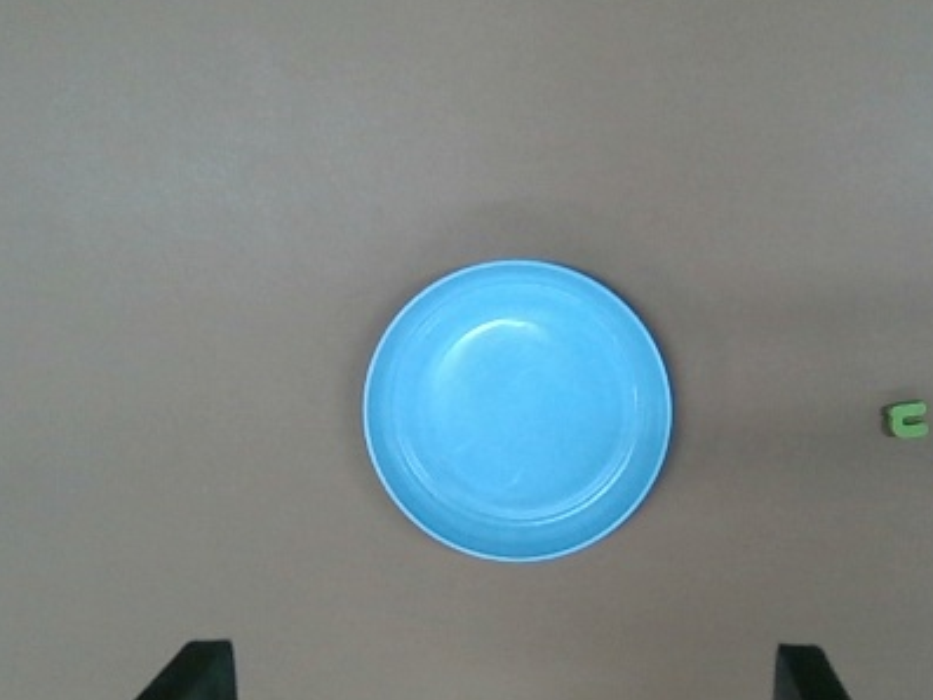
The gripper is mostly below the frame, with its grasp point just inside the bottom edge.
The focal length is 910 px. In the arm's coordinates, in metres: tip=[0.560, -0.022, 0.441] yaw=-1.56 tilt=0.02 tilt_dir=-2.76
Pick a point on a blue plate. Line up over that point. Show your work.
Blue plate: at (515, 407)
Where the gripper would land: (542, 376)
Error right in the picture ≈ -0.018 m
Error up in the picture ≈ -0.021 m
Picture right, in the arm's axes = (cos(yaw), sin(yaw)) = (cos(-1.56), sin(-1.56)) = (0.011, -1.000)
Picture up, in the arm's axes = (-sin(yaw), cos(yaw)) = (1.000, 0.011)
Move = error right · picture right + error up · picture up = -0.018 · (0.011, -1.000) + (-0.021) · (1.000, 0.011) = (-0.021, 0.018) m
Target = tip + move = (0.560, -0.022) + (-0.021, 0.018) = (0.539, -0.004) m
Length of the move = √((-0.021)² + 0.018²) = 0.028 m
Lined up to begin with (within 0.02 m)? 0.028 ≥ 0.02, so no
